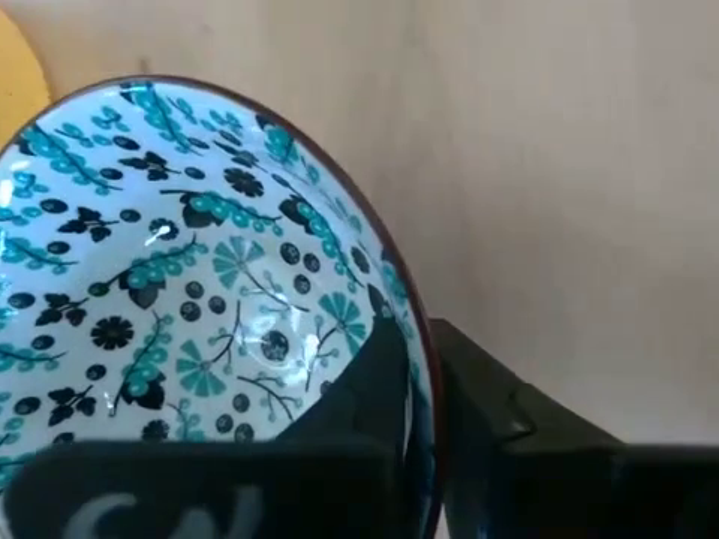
how far away is the surface at x=150, y=165 from the camera in this shot
[m] 0.120 m
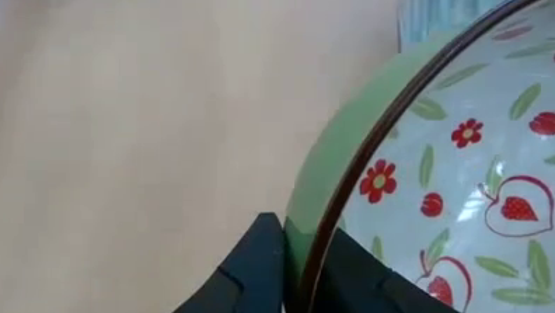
how far away is the surface at x=90, y=32 from the camera in this shot
[m] 0.335 m
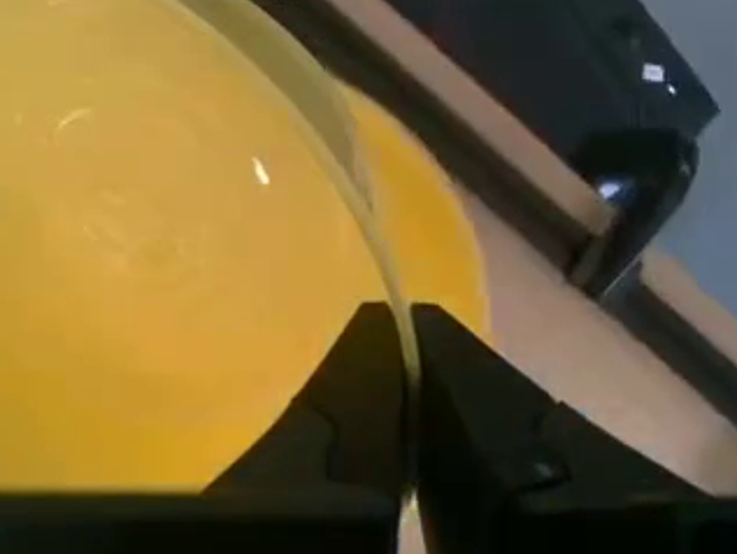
how far away is the surface at x=270, y=224 from the camera in this shot
[m] 0.144 m
